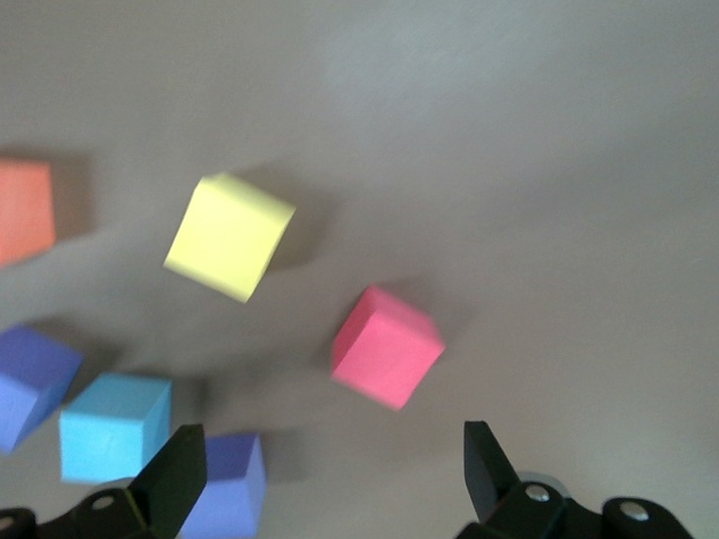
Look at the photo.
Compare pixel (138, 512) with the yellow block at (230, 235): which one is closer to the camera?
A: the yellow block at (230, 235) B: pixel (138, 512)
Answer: B
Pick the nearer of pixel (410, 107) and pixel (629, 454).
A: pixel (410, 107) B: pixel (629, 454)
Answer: A
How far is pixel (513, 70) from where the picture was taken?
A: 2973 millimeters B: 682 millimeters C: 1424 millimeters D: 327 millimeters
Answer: D
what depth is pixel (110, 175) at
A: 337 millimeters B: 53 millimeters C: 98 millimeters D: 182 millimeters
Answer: A
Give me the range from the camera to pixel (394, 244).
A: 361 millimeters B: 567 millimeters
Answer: A
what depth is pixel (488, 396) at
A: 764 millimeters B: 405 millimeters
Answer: B
